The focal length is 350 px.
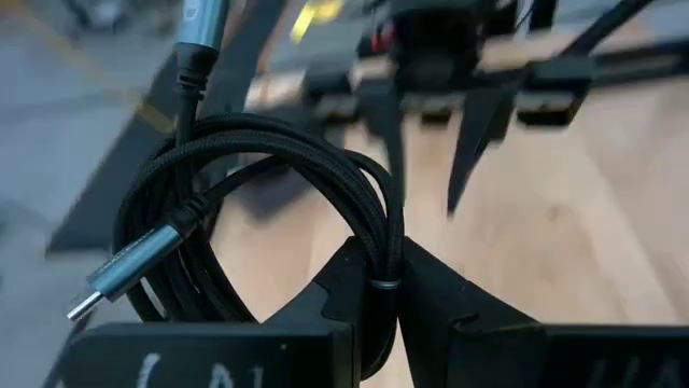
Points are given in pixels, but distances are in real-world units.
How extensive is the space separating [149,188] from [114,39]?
4413 mm

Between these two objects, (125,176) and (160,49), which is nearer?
(125,176)

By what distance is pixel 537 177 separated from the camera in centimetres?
45.1

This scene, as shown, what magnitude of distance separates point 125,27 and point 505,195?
4.437 metres

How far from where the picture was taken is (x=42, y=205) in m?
2.077

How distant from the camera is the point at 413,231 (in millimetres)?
445

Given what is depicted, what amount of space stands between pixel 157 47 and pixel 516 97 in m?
3.667

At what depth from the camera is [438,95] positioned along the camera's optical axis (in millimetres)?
239

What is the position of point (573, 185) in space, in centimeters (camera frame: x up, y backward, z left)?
(1.4, -43.1, -28.1)

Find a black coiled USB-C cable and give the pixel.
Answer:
(268, 216)

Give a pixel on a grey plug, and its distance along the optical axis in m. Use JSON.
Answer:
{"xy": [113, 290], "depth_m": 0.089}

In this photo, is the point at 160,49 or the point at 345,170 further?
the point at 160,49

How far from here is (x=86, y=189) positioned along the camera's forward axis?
81.36 inches

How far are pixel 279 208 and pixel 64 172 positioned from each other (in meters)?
2.457

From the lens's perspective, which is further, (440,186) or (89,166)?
(89,166)

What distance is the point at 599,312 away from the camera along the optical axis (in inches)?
13.42

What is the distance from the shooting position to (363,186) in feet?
0.319

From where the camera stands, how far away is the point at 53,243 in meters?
1.845

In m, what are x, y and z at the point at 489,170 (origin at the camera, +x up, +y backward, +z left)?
(0.036, -0.474, -0.193)
